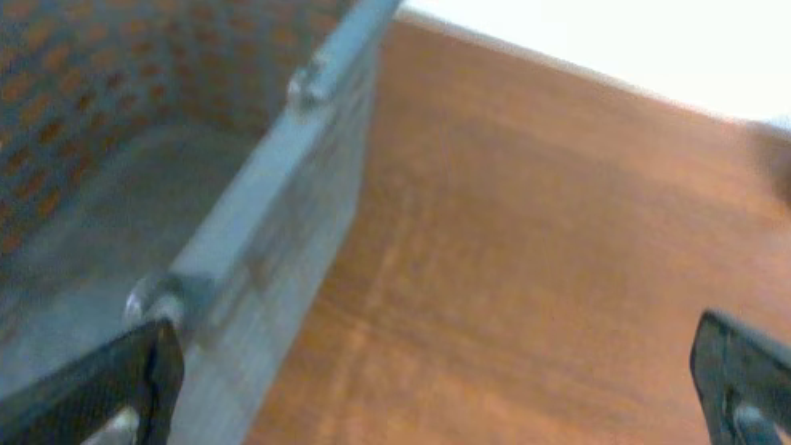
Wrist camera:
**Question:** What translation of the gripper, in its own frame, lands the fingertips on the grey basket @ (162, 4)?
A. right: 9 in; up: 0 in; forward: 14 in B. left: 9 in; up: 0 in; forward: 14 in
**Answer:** B.

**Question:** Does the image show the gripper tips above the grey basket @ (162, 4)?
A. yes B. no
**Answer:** B.

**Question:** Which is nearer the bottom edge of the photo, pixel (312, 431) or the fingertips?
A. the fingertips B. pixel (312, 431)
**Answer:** B.

